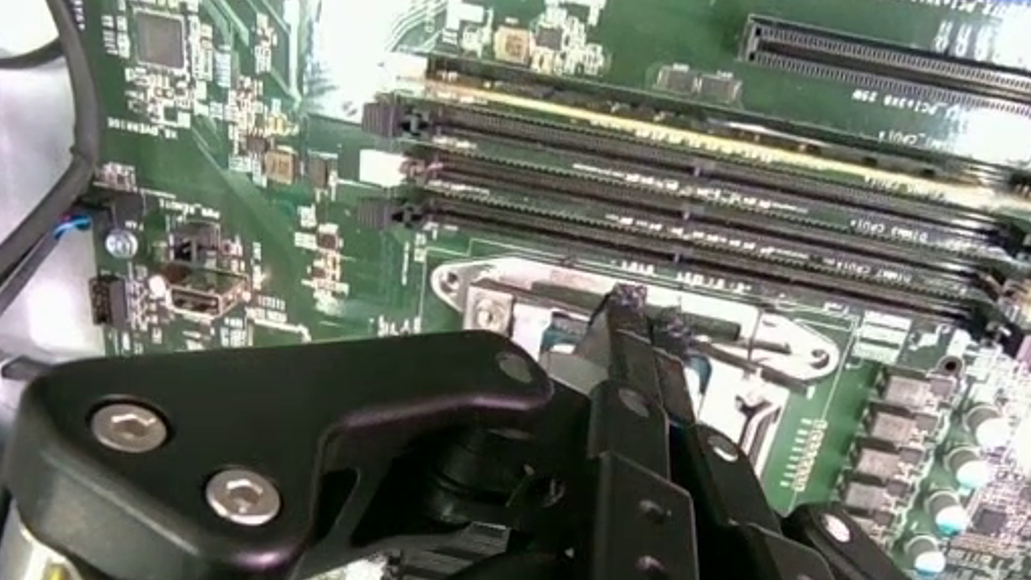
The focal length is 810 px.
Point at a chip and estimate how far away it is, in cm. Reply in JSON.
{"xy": [158, 35], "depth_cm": 18.4}
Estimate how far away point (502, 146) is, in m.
0.18
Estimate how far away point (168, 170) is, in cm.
19.8
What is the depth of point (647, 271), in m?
0.19
